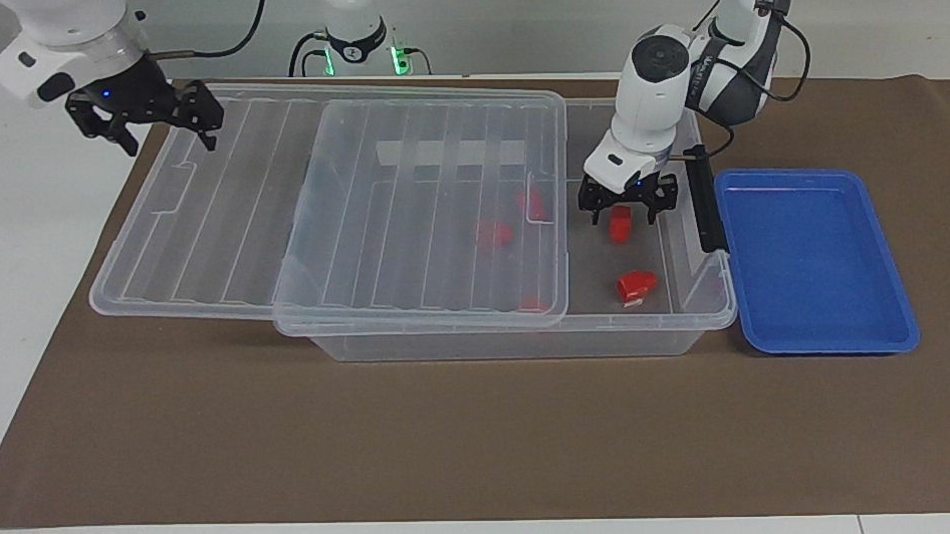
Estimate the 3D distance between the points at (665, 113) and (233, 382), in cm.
70.8
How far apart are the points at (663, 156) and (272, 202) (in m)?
0.54
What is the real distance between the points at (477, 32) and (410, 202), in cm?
120.0
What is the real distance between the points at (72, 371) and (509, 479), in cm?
64.5
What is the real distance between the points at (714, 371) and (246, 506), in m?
0.65
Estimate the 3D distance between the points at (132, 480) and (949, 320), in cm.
118.7
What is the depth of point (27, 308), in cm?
93.3
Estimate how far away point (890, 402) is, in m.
0.88
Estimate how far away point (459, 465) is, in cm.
82.1
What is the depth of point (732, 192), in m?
1.07
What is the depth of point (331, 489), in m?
0.80
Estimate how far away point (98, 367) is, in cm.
88.5
